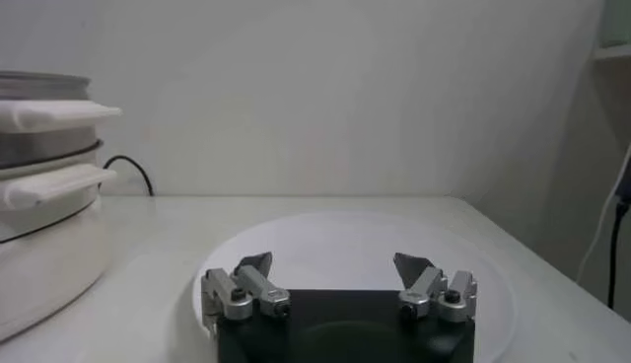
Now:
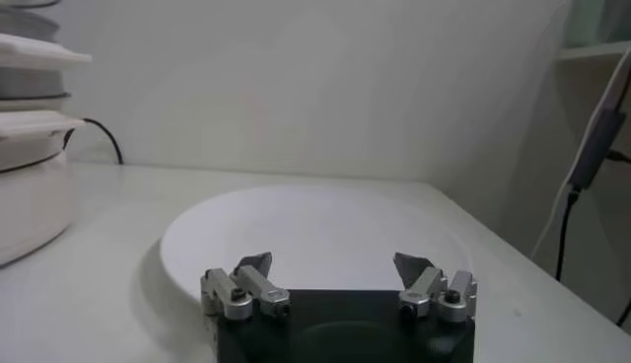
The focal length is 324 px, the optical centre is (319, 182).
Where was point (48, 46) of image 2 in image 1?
[81, 106]
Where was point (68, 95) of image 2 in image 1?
[101, 143]
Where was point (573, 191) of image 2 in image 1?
[621, 203]
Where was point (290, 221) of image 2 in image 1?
[318, 253]
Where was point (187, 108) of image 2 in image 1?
[212, 138]
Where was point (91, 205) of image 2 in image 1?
[124, 244]
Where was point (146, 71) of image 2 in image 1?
[171, 106]
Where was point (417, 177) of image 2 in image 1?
[446, 192]
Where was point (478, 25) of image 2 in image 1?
[502, 33]
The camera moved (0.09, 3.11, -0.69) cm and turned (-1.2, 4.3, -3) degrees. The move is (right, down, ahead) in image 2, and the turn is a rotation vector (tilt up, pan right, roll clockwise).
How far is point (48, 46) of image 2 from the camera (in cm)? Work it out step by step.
In image 1: (81, 106)
Lens distortion: small
Without the rotation = (81, 106) rotated by (1.2, -4.3, 3) degrees = (45, 80)
Disparity in y = 80 - 46 = 34 px
Pixels from centre = 80 - 182 = -102 px
Depth = (focal length * move down - pixels from centre * move ahead) / disparity = (324 * 3.11 - (-102) * (-0.69)) / 34 = (1007.64 - 70.38) / 34 = 937.26 / 34 = 27.6 cm
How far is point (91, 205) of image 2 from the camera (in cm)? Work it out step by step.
In image 1: (124, 244)
Lens distortion: small
Without the rotation = (124, 244) rotated by (1.2, -4.3, 3) degrees = (87, 229)
Disparity in y = 229 - 205 = 24 px
Pixels from centre = 229 - 182 = 47 px
Depth = (focal length * move down - pixels from centre * move ahead) / disparity = (324 * 3.11 - 47 * (-0.69)) / 24 = (1007.64 - (-32.43)) / 24 = 1040.07 / 24 = 43.3 cm
